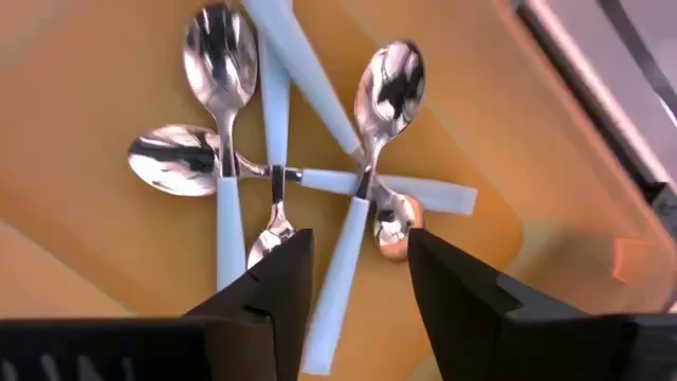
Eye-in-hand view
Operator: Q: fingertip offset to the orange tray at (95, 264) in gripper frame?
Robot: 11.3 centimeters left, 2.4 centimeters down and 2.9 centimeters forward
